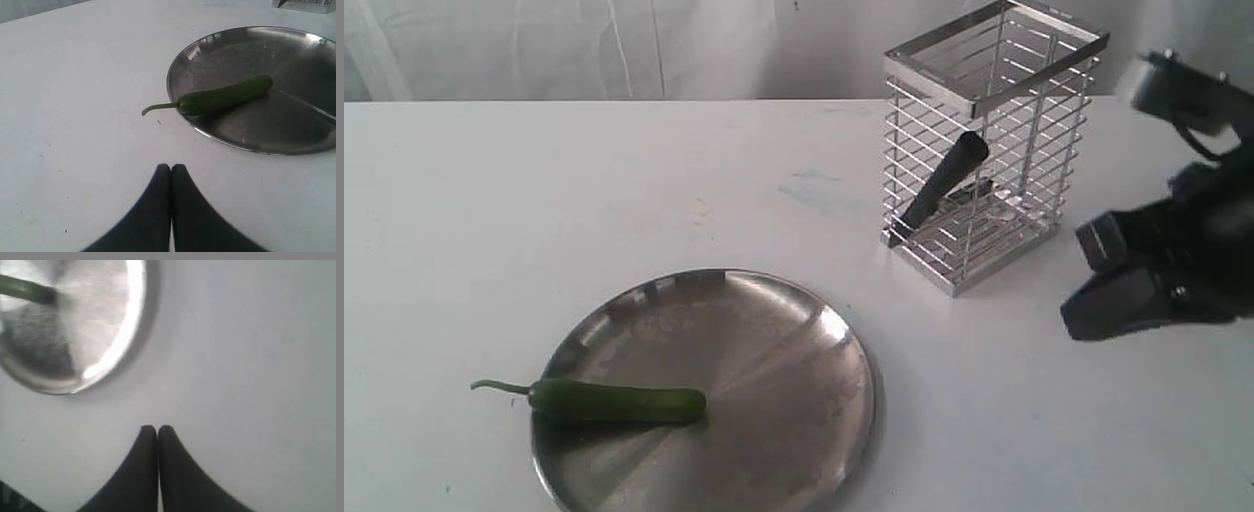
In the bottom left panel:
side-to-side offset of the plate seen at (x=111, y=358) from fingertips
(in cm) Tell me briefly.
Best guess: 4 cm left.

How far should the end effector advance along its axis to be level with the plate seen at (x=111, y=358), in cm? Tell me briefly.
Around 20 cm to go.

